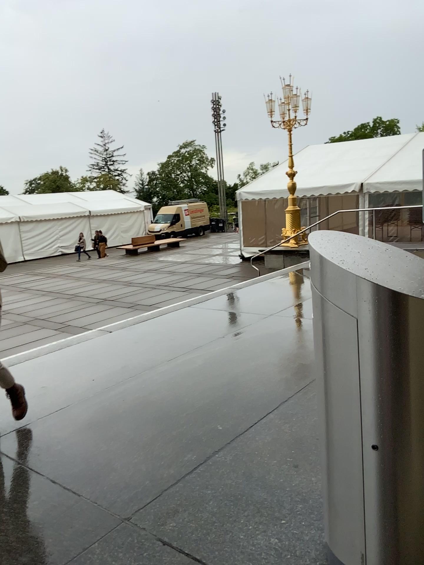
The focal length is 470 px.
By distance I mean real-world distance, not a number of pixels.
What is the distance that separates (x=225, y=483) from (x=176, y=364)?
1.79 metres

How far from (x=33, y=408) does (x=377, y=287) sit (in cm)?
282

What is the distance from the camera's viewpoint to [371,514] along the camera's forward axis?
1.57m

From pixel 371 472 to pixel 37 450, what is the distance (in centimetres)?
212

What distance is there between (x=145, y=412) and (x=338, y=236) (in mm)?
2061

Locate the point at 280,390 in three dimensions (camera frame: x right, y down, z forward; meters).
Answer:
(0.50, 0.81, 3.45)

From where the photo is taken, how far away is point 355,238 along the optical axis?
1.80 meters

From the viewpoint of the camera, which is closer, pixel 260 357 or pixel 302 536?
pixel 302 536

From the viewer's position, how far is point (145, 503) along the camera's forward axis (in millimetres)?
2289

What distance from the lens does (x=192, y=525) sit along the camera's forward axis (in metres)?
2.10

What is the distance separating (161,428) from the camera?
119 inches

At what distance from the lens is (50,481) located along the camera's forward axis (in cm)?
254

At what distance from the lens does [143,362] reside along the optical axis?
416 cm

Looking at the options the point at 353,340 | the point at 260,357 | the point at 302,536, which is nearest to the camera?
the point at 353,340

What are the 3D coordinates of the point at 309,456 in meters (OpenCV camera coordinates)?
(0.53, 0.96, 2.56)

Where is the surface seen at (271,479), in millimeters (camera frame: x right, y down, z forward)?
(299, 1010, 2393)

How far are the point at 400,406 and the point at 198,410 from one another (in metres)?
1.97

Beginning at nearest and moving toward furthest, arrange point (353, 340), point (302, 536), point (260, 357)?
point (353, 340) < point (302, 536) < point (260, 357)

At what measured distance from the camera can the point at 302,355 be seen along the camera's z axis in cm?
412

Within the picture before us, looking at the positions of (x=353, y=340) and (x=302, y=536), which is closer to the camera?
(x=353, y=340)

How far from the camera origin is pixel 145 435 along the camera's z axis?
2.96 m

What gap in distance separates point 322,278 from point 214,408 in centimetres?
197
